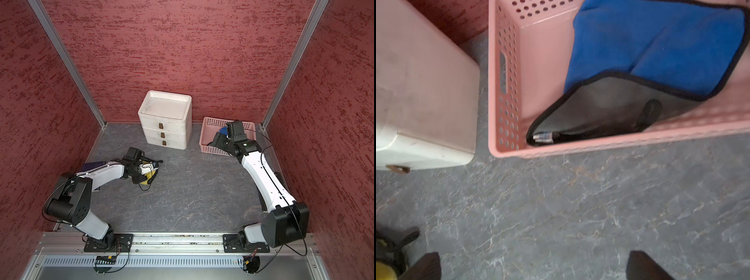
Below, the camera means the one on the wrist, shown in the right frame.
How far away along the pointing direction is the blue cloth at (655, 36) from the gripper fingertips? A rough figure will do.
Still 28 centimetres.
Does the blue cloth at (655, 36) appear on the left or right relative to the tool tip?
Right, as far as I can tell.
